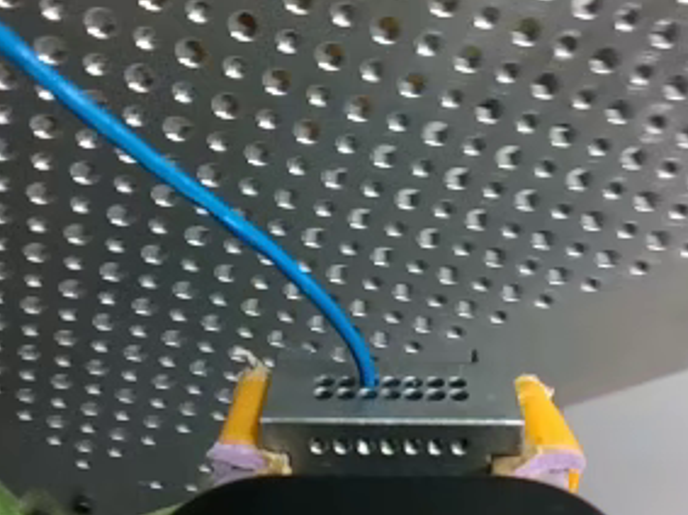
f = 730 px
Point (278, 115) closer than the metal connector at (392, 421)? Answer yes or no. no
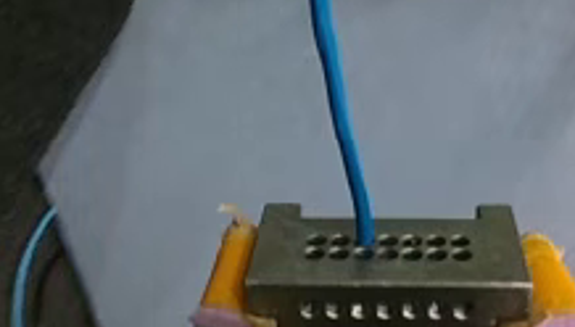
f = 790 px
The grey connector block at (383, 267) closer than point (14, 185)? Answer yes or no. yes
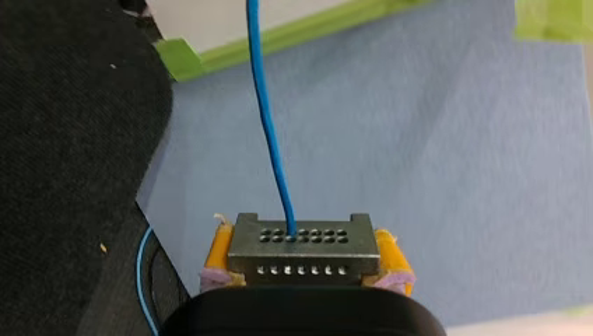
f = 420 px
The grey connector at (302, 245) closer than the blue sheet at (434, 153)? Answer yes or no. yes
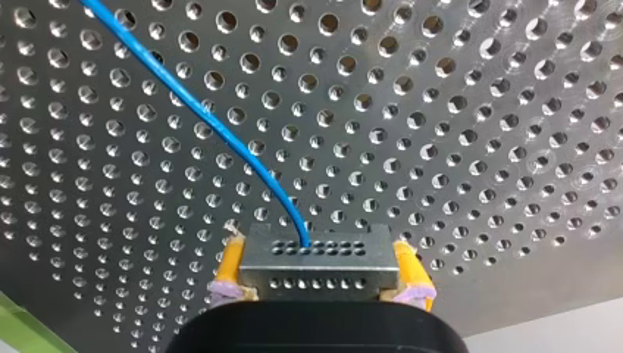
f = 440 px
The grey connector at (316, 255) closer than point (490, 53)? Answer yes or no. yes
